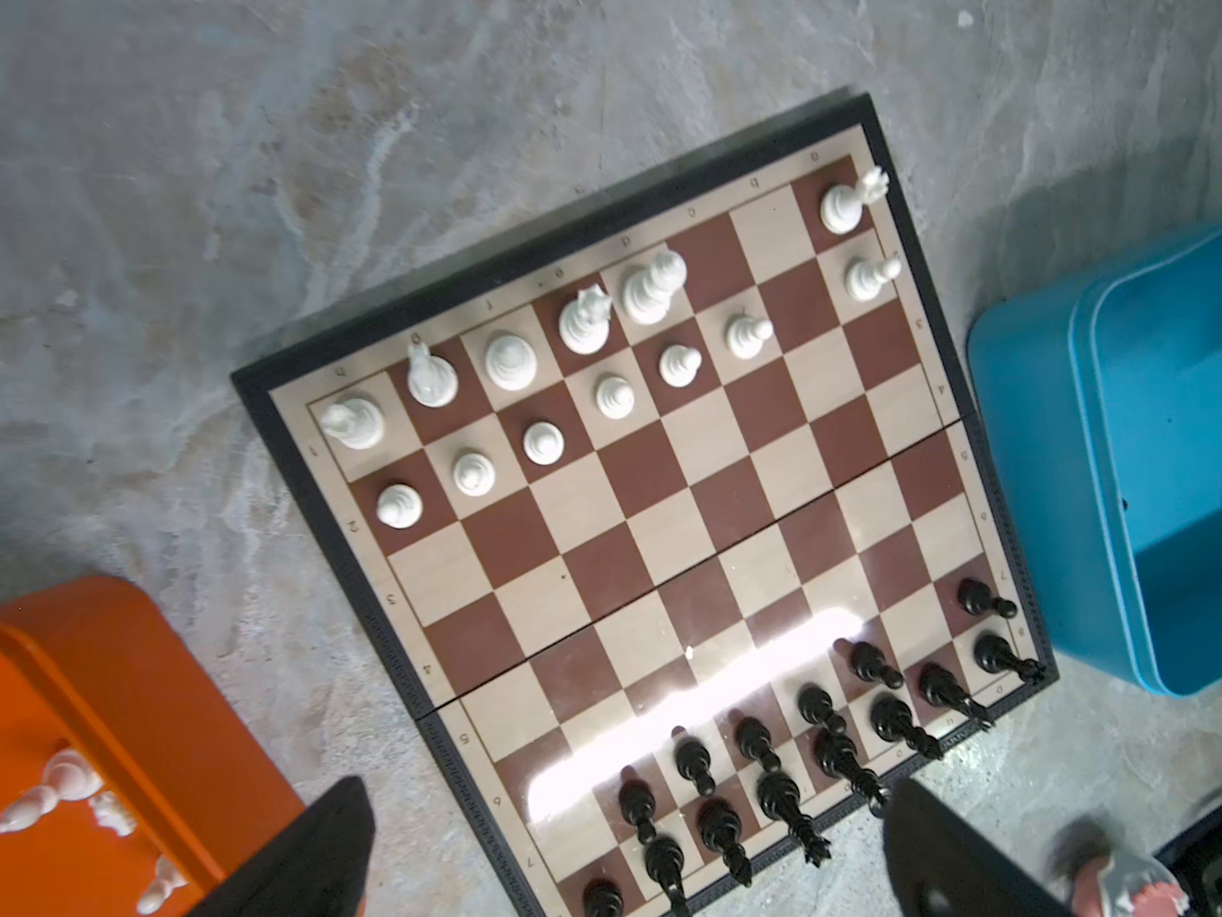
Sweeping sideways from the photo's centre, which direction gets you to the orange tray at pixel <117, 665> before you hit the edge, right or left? left
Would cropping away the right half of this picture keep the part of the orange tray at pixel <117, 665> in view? yes
